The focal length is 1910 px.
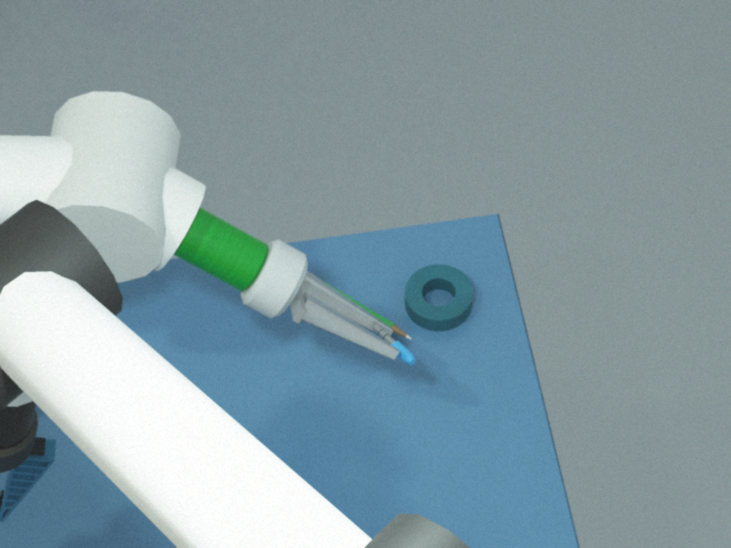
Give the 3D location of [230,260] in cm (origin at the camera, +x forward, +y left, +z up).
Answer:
(159.8, 11.3, 1.1)

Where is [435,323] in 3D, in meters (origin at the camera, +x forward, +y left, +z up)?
(1.796, -0.065, -0.046)

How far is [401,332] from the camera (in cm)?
180.0

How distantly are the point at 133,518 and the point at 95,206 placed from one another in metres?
0.33

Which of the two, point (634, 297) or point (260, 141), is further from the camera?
point (260, 141)

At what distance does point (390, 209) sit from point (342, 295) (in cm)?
134.4

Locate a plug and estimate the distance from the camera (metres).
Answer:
(402, 350), 1.648 metres

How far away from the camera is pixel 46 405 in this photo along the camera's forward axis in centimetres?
121.0

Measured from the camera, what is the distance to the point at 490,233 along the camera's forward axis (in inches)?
73.70

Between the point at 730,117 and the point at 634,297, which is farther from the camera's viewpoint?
the point at 730,117

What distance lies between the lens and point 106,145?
5.080 ft

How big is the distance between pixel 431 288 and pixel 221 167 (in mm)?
1288

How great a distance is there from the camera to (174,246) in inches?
61.83

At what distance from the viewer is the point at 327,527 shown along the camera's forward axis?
1014mm

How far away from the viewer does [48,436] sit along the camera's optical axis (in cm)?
175.2

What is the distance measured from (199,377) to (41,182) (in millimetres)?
321

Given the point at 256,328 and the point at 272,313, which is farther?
the point at 256,328

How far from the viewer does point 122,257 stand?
1571 millimetres
